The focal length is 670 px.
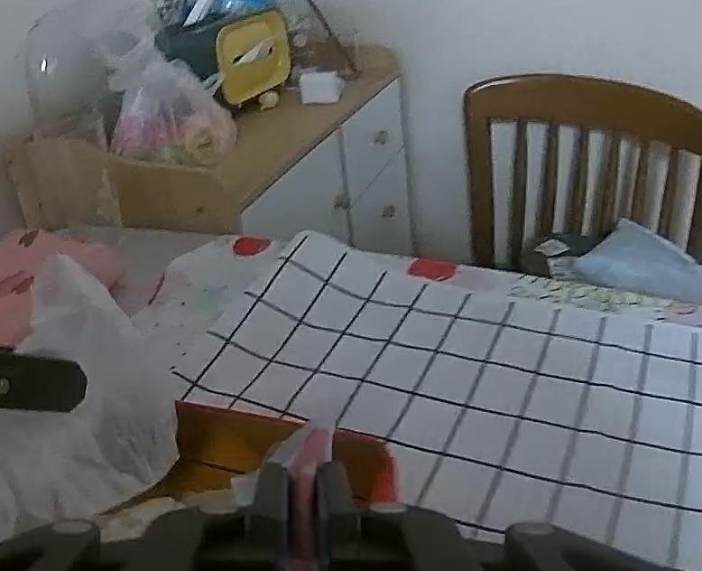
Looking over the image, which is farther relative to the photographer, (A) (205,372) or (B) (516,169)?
(B) (516,169)

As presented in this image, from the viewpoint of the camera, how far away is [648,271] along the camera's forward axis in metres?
0.913

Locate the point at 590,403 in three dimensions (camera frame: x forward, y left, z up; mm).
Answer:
(440, -167, -79)

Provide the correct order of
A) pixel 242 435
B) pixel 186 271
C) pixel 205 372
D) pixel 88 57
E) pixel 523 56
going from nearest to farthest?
pixel 242 435, pixel 205 372, pixel 186 271, pixel 88 57, pixel 523 56

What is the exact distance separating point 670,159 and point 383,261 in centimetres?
62.4

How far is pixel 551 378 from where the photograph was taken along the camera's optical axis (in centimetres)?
46.7

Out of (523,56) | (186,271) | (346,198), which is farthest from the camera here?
(523,56)

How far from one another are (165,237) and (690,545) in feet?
1.945

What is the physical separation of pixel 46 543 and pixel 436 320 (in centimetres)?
47.3

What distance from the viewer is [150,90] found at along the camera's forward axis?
0.764m

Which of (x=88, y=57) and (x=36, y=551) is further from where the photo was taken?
(x=88, y=57)

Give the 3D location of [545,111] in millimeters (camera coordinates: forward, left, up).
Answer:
(1060, -324, 289)

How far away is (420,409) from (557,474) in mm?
108

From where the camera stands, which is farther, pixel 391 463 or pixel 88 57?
pixel 88 57

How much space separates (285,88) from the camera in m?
1.099

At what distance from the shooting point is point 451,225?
133.0 centimetres

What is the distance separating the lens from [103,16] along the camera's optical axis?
78.0 centimetres

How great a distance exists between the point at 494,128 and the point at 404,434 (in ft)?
2.754

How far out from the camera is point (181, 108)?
813 millimetres

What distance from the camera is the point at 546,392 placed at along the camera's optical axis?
17.95 inches

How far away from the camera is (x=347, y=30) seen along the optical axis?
46.92 inches

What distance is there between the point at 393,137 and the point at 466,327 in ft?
2.379

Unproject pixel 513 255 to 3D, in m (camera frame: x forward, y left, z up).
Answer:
(1.235, -0.305, 0.058)
